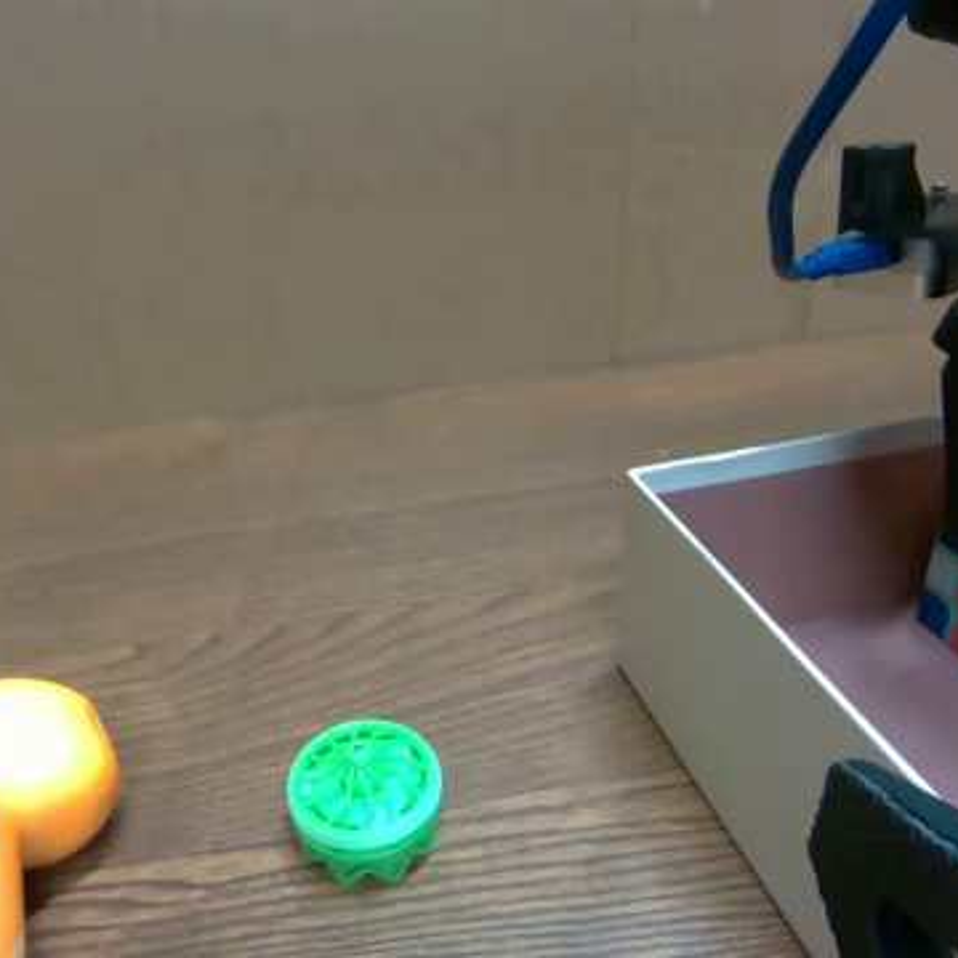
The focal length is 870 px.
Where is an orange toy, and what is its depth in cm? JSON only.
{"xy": [19, 722], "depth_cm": 27.2}
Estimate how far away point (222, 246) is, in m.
0.54
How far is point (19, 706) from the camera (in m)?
0.28
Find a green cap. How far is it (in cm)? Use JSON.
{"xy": [363, 773], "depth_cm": 28.5}
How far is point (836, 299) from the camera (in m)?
0.63
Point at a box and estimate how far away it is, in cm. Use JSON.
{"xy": [789, 669], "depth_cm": 22.8}
